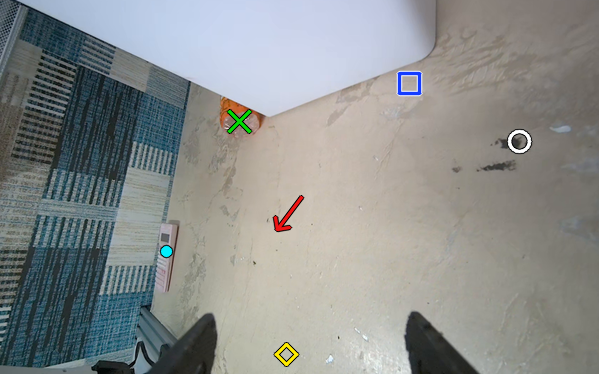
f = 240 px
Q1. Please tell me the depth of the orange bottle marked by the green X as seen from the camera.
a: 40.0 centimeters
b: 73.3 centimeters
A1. a

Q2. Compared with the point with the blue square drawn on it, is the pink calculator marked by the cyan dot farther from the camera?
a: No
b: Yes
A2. b

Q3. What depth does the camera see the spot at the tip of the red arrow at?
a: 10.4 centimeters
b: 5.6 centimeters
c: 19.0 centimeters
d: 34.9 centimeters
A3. d

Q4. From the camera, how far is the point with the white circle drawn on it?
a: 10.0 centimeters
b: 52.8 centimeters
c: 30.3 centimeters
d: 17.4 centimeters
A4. d

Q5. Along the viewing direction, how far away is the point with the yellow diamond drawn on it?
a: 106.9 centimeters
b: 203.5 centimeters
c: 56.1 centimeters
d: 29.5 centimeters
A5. d

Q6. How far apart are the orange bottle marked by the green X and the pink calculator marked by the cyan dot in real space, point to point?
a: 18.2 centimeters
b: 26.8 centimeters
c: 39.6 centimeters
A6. c

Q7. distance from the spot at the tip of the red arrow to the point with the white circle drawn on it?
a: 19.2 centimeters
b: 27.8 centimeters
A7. b

